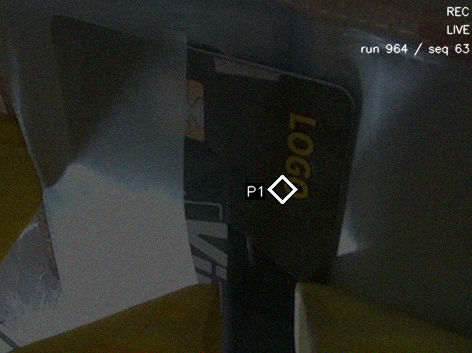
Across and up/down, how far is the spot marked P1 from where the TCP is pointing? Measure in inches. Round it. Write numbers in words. Zero inches to the right, one inch up.
